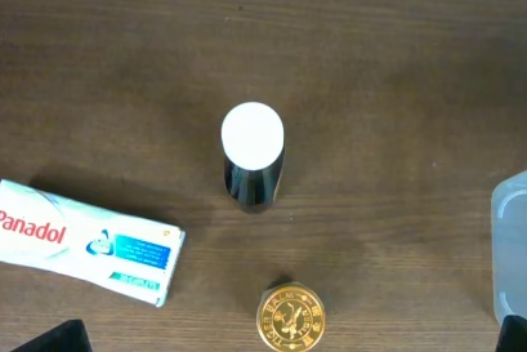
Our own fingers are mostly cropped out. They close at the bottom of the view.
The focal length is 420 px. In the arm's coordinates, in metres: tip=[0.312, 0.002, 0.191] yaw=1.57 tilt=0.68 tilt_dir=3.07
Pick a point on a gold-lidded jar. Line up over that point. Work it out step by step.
Gold-lidded jar: at (290, 317)
Where the gripper would land: (279, 307)
Error right in the image ≈ 0.006 m
Error up in the image ≈ -0.006 m
Image right, in the arm's axes = (cos(yaw), sin(yaw)) = (cos(1.57), sin(1.57)) = (0.001, 1.000)
Image up, in the arm's axes = (-sin(yaw), cos(yaw)) = (-1.000, 0.001)
Move = error right × image right + error up × image up = 0.006 × (0.001, 1.000) + (-0.006) × (-1.000, 0.001) = (0.006, 0.006) m
New position = tip + move = (0.312, 0.002) + (0.006, 0.006) = (0.318, 0.008) m
Distance to move = √(0.006² + 0.006²) = 0.008 m
Lined up before moving (within 0.02 m)? 0.008 < 0.02, so yes
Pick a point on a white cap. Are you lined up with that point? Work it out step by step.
White cap: at (254, 154)
Where the gripper would land: (279, 307)
Error right in the image ≈ -0.016 m
Error up in the image ≈ 0.075 m
Image right, in the arm's axes = (cos(yaw), sin(yaw)) = (cos(1.57), sin(1.57)) = (0.001, 1.000)
Image up, in the arm's axes = (-sin(yaw), cos(yaw)) = (-1.000, 0.001)
Move = error right × image right + error up × image up = -0.016 × (0.001, 1.000) + 0.075 × (-1.000, 0.001) = (-0.075, -0.016) m
New position = tip + move = (0.312, 0.002) + (-0.075, -0.016) = (0.237, -0.014) m
Distance to move = √((-0.075)² + (-0.016)²) = 0.077 m
Lined up (within 0.02 m)? 0.077 ≥ 0.02, so no
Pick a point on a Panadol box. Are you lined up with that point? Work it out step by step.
Panadol box: at (77, 240)
Where the gripper would land: (279, 307)
Error right in the image ≈ -0.127 m
Error up in the image ≈ 0.038 m
Image right, in the arm's axes = (cos(yaw), sin(yaw)) = (cos(1.57), sin(1.57)) = (0.001, 1.000)
Image up, in the arm's axes = (-sin(yaw), cos(yaw)) = (-1.000, 0.001)
Move = error right × image right + error up × image up = -0.127 × (0.001, 1.000) + 0.038 × (-1.000, 0.001) = (-0.038, -0.127) m
New position = tip + move = (0.312, 0.002) + (-0.038, -0.127) = (0.274, -0.125) m
Distance to move = √((-0.038)² + (-0.127)²) = 0.133 m
Lined up (within 0.02 m)? 0.133 ≥ 0.02, so no
